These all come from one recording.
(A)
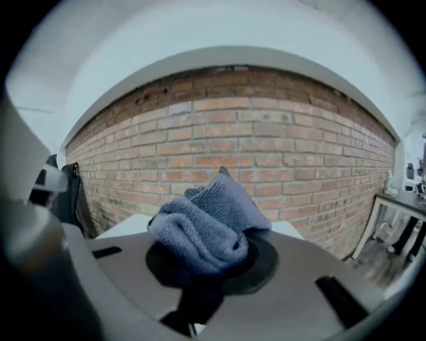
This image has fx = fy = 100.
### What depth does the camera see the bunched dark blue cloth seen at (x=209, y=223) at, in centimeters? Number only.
7.0

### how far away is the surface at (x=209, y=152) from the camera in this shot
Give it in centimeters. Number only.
39.9

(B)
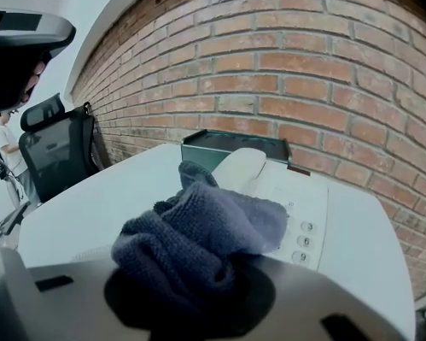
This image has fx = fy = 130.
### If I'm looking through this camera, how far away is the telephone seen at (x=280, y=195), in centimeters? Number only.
15.4

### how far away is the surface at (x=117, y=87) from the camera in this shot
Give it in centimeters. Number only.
58.3

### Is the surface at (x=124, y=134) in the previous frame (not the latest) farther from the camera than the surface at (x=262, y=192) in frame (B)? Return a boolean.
true

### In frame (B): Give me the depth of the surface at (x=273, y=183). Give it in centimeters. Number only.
17.5

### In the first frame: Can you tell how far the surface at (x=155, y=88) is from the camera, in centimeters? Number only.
39.4

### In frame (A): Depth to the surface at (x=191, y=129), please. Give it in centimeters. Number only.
39.9

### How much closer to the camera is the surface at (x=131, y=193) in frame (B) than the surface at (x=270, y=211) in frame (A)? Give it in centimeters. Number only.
14.1

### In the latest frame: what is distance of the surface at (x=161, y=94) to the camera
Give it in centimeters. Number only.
46.6

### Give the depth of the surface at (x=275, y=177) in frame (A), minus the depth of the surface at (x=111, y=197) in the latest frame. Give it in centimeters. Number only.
14.2

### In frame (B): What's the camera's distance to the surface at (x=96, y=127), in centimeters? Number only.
101.1

